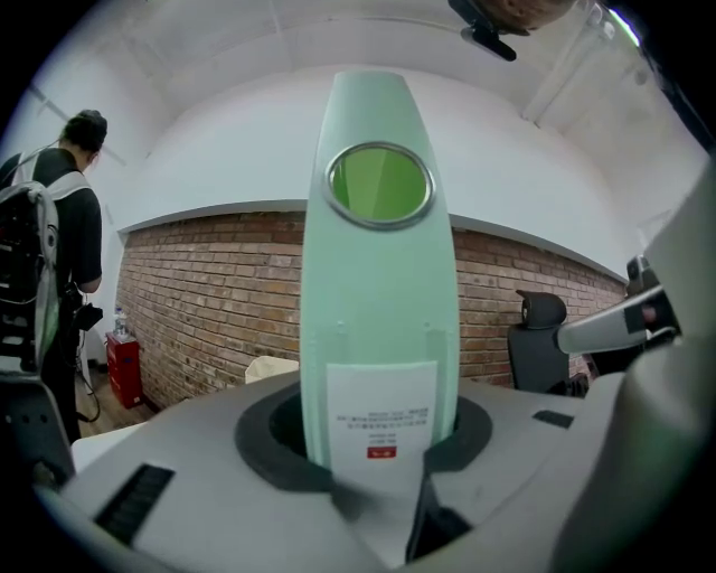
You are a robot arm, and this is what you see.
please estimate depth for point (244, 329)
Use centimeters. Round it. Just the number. 66
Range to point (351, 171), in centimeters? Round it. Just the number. 7
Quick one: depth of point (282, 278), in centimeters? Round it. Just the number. 69
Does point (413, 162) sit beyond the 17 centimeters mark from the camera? no
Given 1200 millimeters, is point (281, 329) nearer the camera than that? yes
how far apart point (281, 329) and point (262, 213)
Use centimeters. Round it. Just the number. 58
